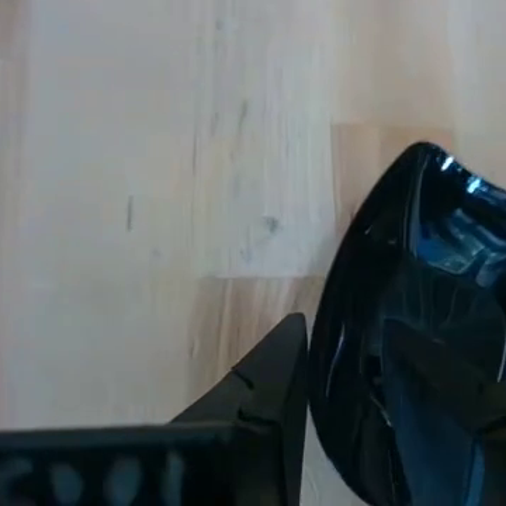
Find the gripper-frame vertical offset from the pointing axis to the glossy dark mini plate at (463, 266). Round it. It's 1 centimeter up.
Ignoring left-right and up-down, how far ahead of the fingers along the approach axis is the glossy dark mini plate? Round it. 2 centimeters from the fingertips.
Estimate the left/right move needed to align the gripper with the glossy dark mini plate. Round it. Probably 3 centimeters right.
